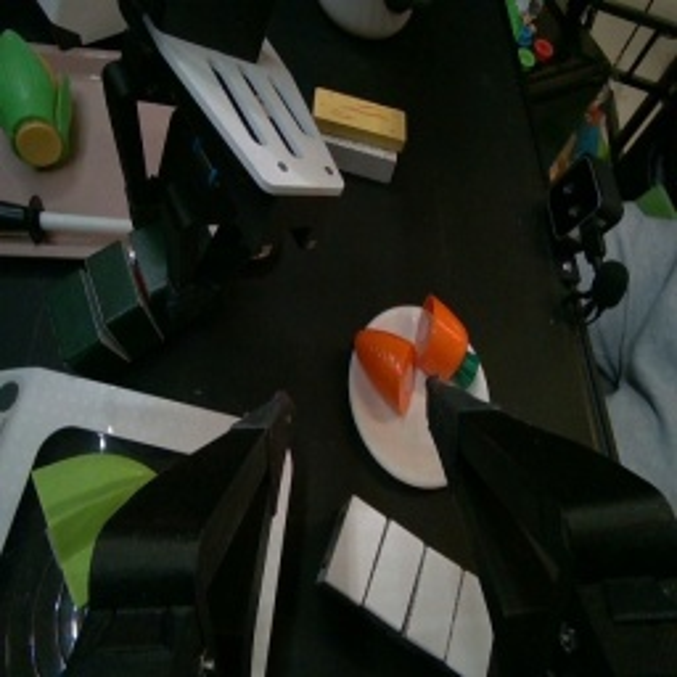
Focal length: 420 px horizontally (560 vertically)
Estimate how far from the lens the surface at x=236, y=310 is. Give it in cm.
It's 32.6 cm away.
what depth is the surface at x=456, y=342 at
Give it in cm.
The depth is 30.0 cm.
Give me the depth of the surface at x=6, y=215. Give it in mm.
It's 293 mm away.
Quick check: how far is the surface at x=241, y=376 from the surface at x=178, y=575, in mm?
Around 252 mm, point to point.
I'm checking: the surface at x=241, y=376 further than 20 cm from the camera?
Yes.
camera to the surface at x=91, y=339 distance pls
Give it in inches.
Maybe 10.1 in.
